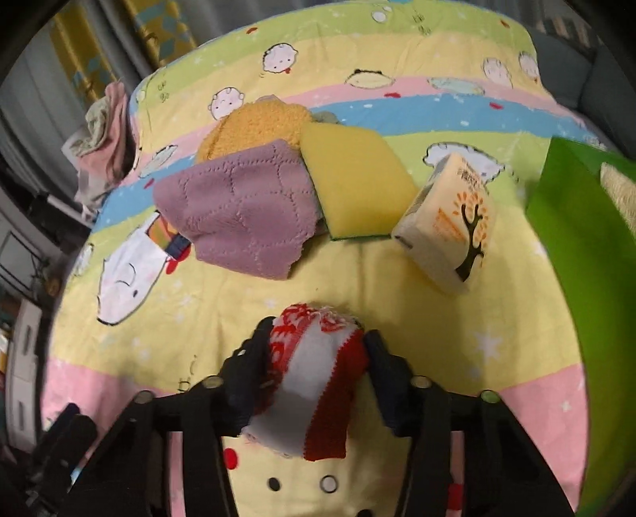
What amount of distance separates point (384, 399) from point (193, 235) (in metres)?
0.154

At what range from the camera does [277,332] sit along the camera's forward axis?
111mm

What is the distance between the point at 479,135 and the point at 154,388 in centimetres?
40.1

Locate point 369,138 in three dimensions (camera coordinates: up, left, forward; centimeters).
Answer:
(10.3, -4.1, 16.7)

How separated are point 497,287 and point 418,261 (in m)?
0.059

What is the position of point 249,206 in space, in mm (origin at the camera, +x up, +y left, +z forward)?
(41, 41, 144)

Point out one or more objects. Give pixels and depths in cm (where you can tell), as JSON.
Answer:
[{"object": "cream plush", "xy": [620, 191]}, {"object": "orange fuzzy cloth", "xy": [254, 123], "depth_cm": 19.0}, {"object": "cream tissue pack", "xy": [449, 227], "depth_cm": 11.1}, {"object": "yellow sponge", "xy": [354, 179], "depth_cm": 15.1}, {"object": "green box", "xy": [576, 247]}, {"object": "purple quilted cloth", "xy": [243, 211], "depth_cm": 14.4}]

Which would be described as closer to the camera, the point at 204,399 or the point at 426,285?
the point at 204,399

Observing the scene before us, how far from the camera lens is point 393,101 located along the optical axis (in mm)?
274

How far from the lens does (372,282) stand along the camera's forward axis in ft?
0.482

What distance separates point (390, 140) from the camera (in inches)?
8.78

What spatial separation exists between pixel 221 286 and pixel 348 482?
0.159m

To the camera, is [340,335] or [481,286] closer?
[340,335]

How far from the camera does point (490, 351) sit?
10.5 cm

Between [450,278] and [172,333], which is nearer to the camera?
[450,278]

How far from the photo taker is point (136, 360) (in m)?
0.167

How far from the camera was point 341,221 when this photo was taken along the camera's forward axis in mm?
142

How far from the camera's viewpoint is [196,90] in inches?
14.79
